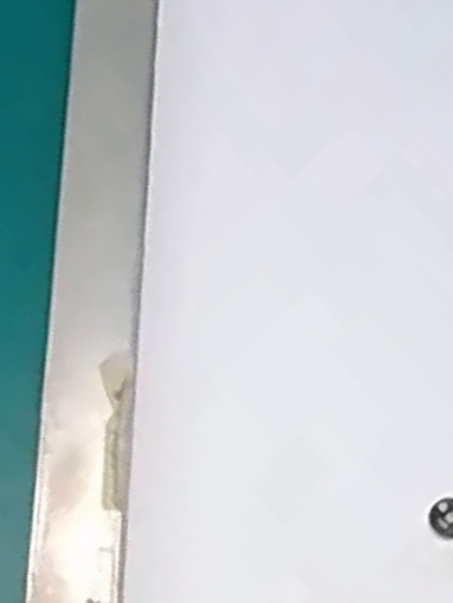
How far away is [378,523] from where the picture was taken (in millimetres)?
376

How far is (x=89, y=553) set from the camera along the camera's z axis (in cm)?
30.7

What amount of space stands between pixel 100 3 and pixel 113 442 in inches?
6.86

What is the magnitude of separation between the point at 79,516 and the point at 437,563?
143 millimetres

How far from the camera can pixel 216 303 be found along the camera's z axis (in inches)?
15.42

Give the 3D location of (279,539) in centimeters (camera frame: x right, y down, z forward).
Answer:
(2.1, 9.6, 37.9)

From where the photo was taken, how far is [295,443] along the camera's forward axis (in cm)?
38.8

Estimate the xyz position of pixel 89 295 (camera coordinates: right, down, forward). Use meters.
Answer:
(-0.048, -0.002, 0.342)

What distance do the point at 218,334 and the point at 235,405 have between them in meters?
0.030

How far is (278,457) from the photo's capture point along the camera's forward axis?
15.26 inches

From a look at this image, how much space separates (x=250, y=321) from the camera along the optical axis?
39.4cm

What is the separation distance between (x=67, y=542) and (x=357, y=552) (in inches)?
4.89

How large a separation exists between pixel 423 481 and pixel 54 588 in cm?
15.3

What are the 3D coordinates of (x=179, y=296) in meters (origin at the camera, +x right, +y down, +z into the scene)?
(-0.019, -0.001, 0.388)

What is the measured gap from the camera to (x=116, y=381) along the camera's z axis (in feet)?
1.080

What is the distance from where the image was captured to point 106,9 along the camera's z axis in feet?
1.261

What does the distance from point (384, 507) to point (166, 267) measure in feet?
0.426

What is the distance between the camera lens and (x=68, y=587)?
0.995ft
